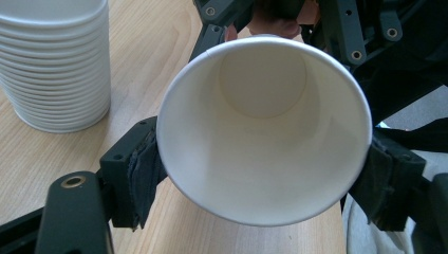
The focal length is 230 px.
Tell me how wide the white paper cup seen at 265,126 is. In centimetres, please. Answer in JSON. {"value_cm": 7.1}
